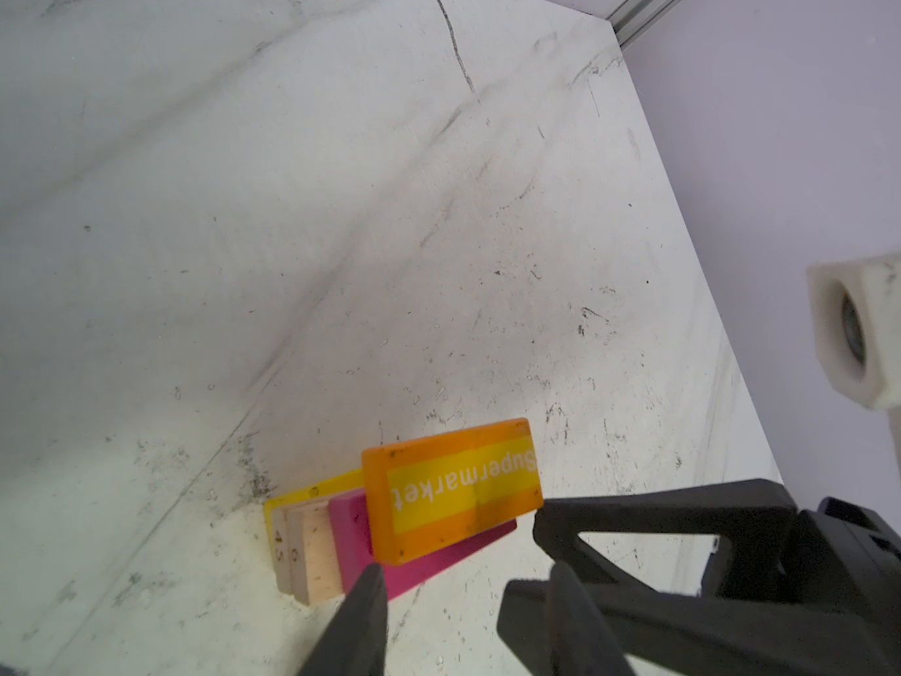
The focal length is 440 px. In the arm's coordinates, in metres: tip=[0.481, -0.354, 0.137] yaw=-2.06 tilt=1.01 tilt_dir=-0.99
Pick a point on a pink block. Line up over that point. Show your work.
Pink block: pixel (349, 509)
Going straight down, the gripper lands at: (296, 563)
Gap right in the picture ≈ -0.010 m (as if seen from straight overhead; perspective puts the point's pixel right of the landing spot)
Gap up in the picture ≈ 0.017 m
Picture right, in the arm's axes = (cos(yaw), sin(yaw)) = (cos(-2.06), sin(-2.06)) = (-0.470, -0.883)
Picture up, in the arm's axes = (-sin(yaw), cos(yaw)) = (0.883, -0.470)
Move = gap right × picture right + gap up × picture up = -0.010 × (-0.470, -0.883) + 0.017 × (0.883, -0.470) = (0.020, 0.001) m
New position = tip + move = (0.481, -0.354) + (0.020, 0.001) = (0.501, -0.353) m
Length of the move = √(0.020² + 0.001²) = 0.02002 m
Lined up to begin with (within 0.02 m)? 0.02002 ≥ 0.02, so no
